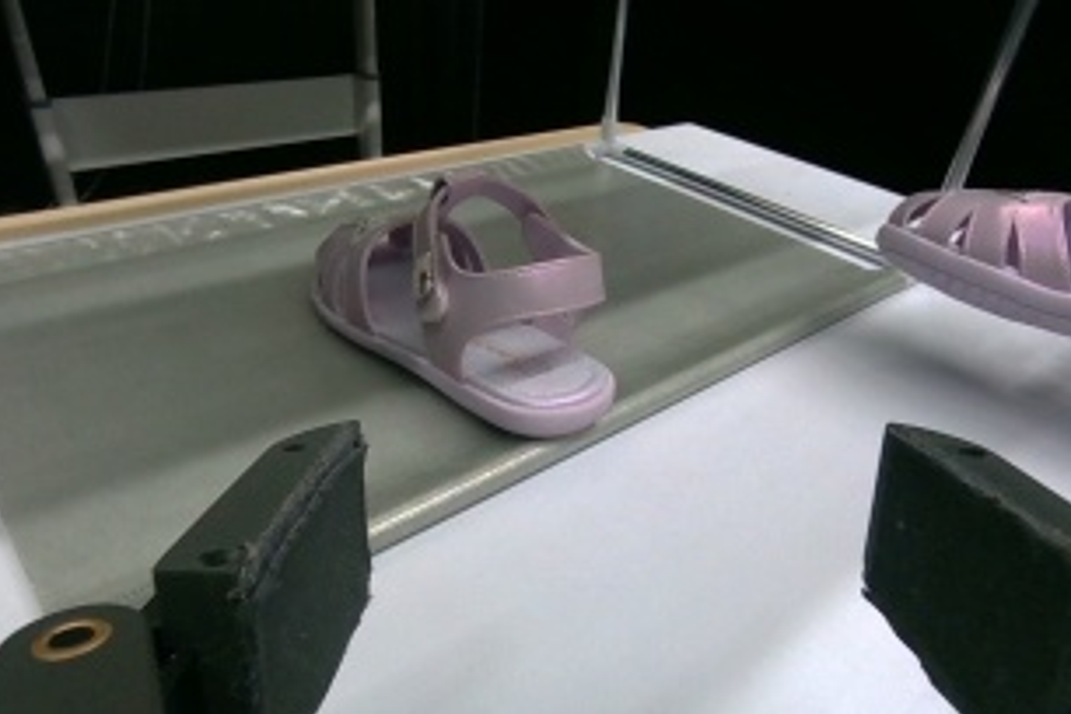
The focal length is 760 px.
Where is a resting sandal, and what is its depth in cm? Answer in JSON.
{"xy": [474, 323], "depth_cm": 25.9}
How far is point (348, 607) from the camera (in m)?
0.092
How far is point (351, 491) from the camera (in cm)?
9.3
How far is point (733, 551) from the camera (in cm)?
25.1
